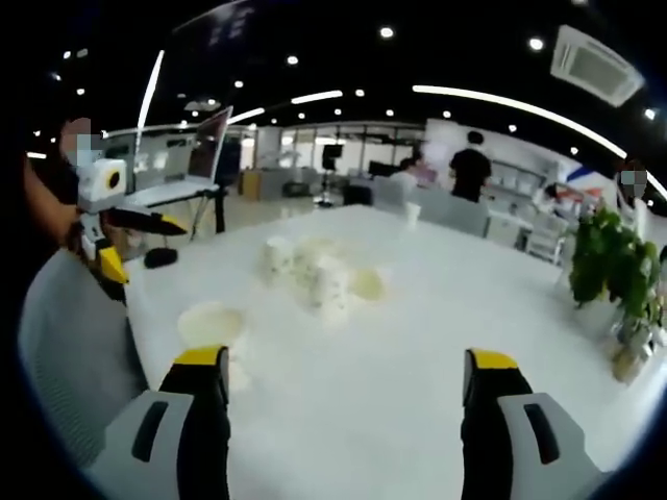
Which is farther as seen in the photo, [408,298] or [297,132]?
[297,132]

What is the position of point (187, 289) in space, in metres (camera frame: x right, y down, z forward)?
(-0.289, 0.072, 0.345)

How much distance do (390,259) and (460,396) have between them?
1.339ft

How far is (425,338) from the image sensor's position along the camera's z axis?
0.309 meters

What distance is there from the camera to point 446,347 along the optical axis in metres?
0.289

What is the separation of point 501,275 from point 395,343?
0.506 meters

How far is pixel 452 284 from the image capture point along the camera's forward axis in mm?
479

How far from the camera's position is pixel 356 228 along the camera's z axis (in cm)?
82.6

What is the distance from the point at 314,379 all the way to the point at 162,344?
0.722 feet

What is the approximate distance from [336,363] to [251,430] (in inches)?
5.42

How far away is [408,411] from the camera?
19.0 centimetres

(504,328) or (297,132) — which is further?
(297,132)

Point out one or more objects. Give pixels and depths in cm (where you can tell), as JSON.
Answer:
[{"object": "grey chair", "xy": [73, 355]}, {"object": "lone cup", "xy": [213, 326], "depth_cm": 19.0}]

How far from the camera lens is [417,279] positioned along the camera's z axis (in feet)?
1.604

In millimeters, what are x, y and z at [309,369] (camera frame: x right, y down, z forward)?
(-37, 144, 241)

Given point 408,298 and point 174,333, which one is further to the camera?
point 408,298

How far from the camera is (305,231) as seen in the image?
2.366 feet

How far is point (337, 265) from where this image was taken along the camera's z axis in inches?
13.03
